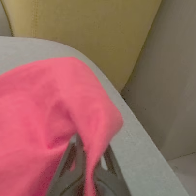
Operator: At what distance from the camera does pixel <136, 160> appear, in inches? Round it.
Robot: Somewhere near 10 inches.
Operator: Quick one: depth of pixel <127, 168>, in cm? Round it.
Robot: The depth is 24 centimetres.
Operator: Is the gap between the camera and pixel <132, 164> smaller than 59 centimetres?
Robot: yes
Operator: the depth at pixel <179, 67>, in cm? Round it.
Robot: The camera is 57 centimetres from pixel <179, 67>.
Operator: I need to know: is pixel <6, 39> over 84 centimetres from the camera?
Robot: no
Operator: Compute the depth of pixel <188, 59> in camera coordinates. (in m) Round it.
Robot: The depth is 0.55 metres.
